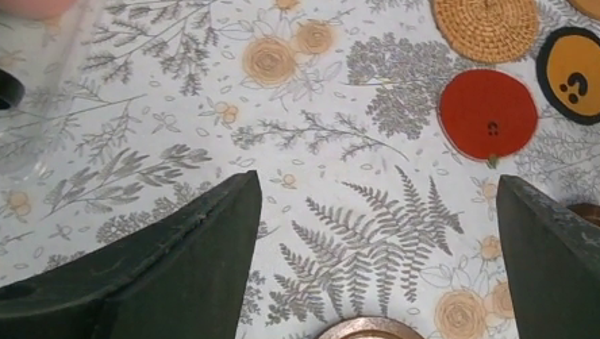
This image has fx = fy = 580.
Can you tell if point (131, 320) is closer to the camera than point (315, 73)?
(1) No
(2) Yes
2

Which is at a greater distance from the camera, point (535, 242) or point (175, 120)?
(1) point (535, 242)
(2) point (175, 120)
2

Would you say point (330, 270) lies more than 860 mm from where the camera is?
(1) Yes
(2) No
2

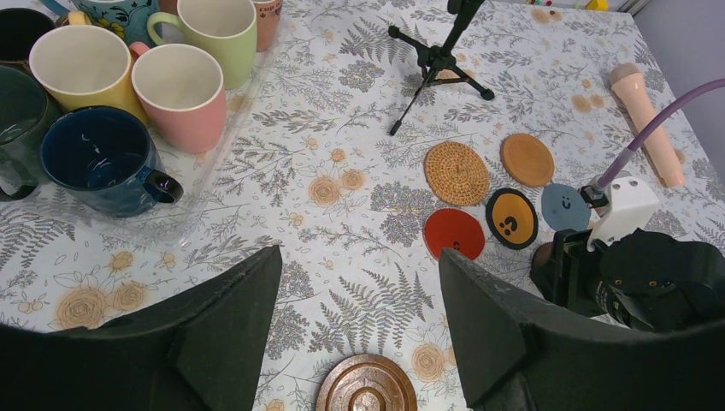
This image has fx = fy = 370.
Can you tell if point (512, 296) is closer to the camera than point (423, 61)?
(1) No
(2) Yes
2

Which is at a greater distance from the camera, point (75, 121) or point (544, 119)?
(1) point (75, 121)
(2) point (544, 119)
2

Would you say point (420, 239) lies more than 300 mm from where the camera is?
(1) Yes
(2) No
1

